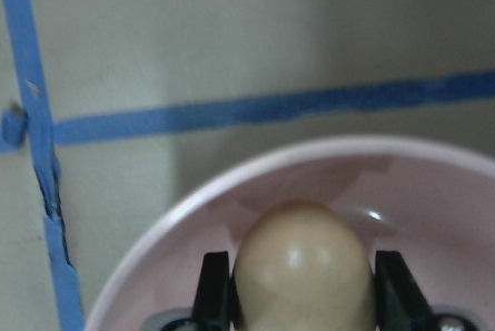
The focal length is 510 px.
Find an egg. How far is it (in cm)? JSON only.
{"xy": [304, 280], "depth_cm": 13.8}
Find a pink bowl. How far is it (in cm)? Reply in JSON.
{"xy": [492, 244], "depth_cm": 15.6}
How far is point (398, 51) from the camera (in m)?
0.184
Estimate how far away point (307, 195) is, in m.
0.187
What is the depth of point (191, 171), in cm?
18.8
